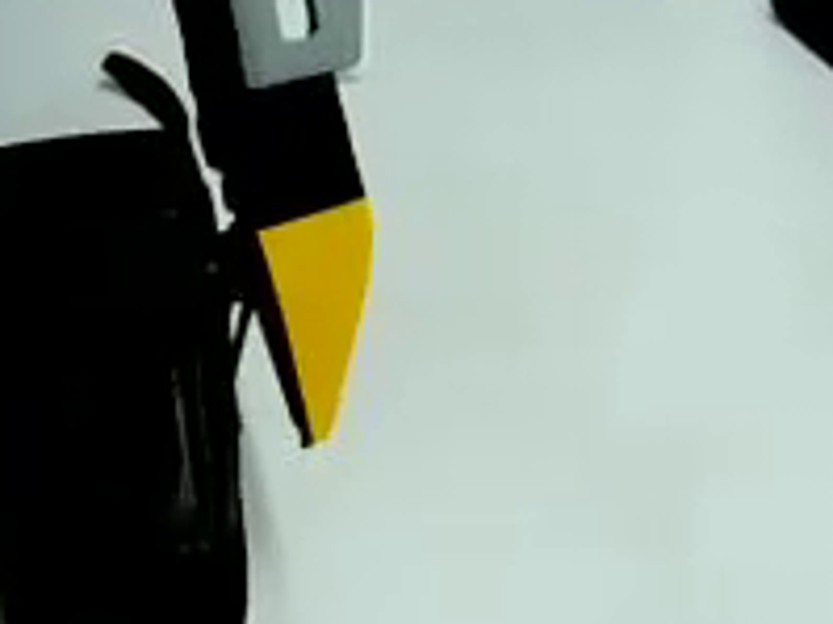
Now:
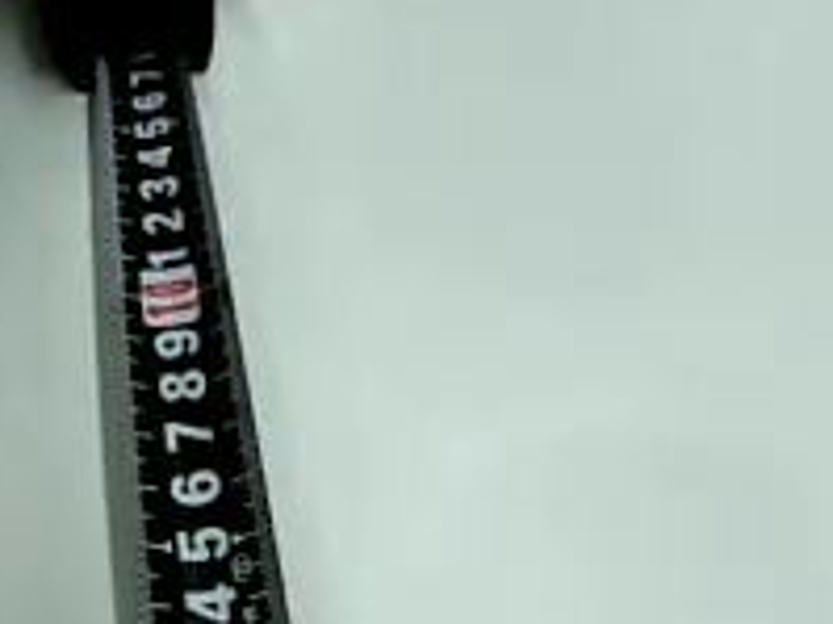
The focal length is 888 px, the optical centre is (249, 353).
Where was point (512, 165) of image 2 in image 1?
out of view
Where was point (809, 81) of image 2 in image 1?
out of view
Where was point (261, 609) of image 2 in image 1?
out of view
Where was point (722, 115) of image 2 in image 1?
out of view
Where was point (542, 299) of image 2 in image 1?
out of view
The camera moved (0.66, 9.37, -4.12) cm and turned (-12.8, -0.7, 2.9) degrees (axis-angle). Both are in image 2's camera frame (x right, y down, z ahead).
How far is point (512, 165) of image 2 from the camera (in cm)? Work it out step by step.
Same point in image 1: out of view, so can't triangulate
Estimated depth ≈ 19.5 cm
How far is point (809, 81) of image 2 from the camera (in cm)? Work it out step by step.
Same point in image 1: out of view, so can't triangulate
Estimated depth ≈ 21.3 cm
